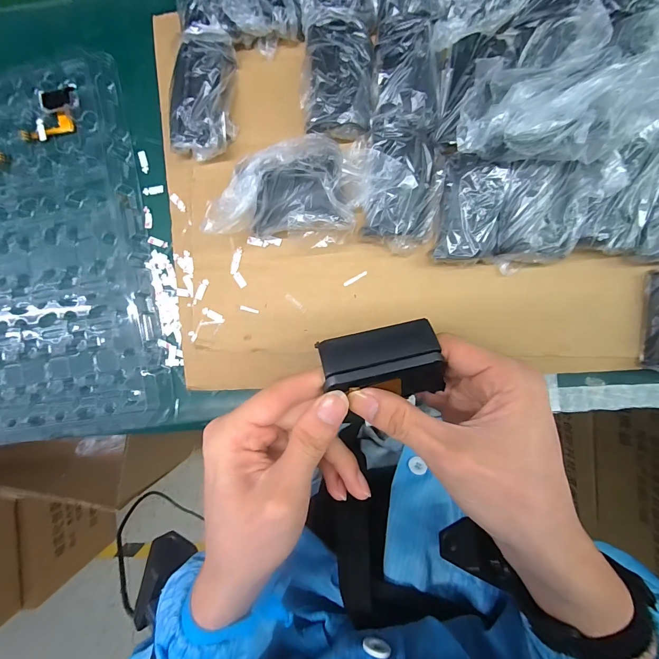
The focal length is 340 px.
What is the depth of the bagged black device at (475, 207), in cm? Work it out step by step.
Opposite edges: (476, 155), (458, 261)
Actual span ≈ 7.7 cm
Span in pixels = √((476 − 458)² + (261 − 155)²) = 108 px
Distance from the camera = focal length × actual span / span in pixels = 340 × 7.7 / 108 = 24.2 cm
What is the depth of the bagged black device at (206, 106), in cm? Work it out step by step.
Opposite edges: (204, 39), (201, 161)
Actual span ≈ 9.2 cm
Span in pixels = √((204 − 201)² + (161 − 39)²) = 122 px
Distance from the camera = focal length × actual span / span in pixels = 340 × 9.2 / 122 = 25.6 cm
